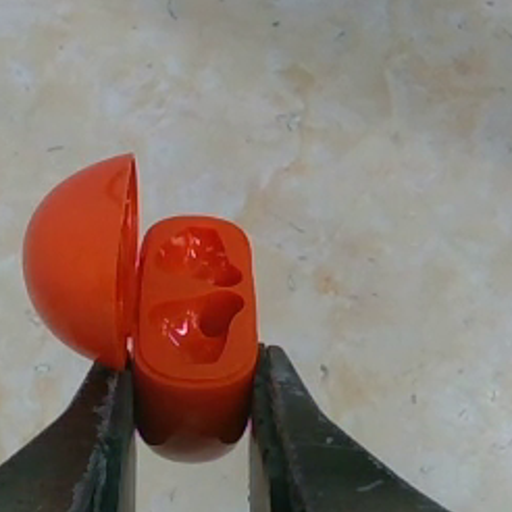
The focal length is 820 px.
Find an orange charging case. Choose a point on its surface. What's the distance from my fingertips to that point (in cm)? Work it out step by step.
Where the fingertips would meet: pixel (201, 368), depth ≈ 14.9 cm
Orange charging case: pixel (169, 302), depth ≈ 13.6 cm
Forward = object depth - fingertip depth = 13.6 - 14.9 = -1.3 cm
Right of the fingertips ≈ -0.5 cm
Down from the fingertips ≈ -1.3 cm
Total distance = sqrt(forward^2 + right^2 + down^2) = sqrt((-1.3)^2 + (-0.5)^2 + (-1.3)^2) = 1.9 cm
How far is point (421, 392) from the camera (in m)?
0.331
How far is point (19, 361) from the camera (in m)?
0.361
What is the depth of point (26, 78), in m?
0.431
